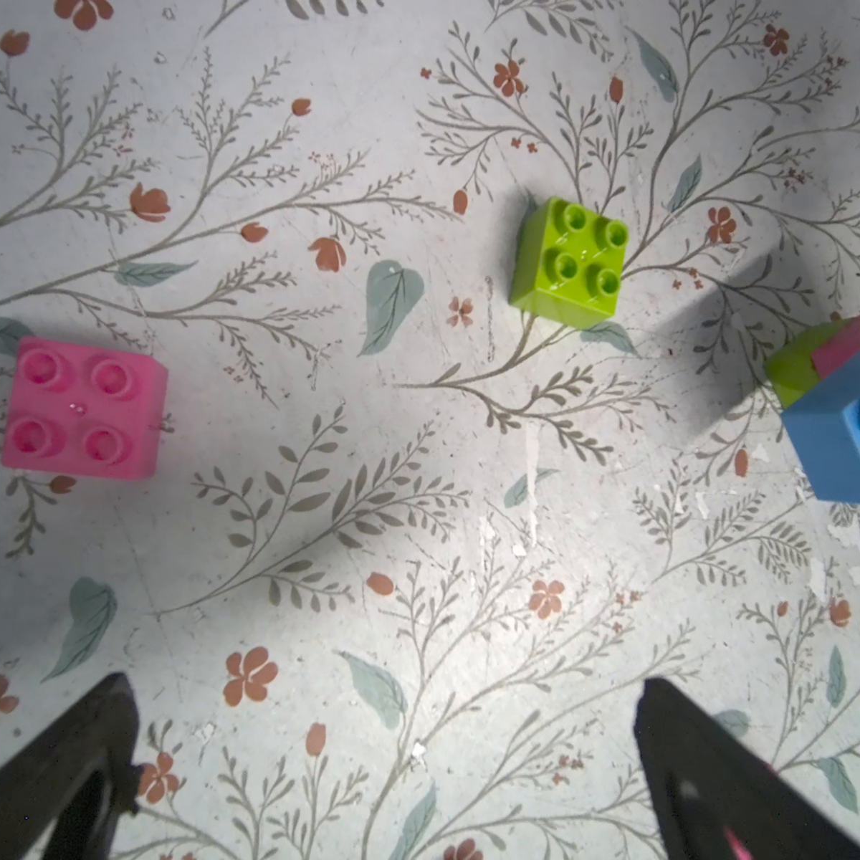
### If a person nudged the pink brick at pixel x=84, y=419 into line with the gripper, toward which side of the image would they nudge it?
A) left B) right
B

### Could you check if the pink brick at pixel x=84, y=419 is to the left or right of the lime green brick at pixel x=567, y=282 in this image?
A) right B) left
B

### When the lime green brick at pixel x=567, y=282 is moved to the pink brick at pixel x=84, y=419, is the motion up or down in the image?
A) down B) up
A

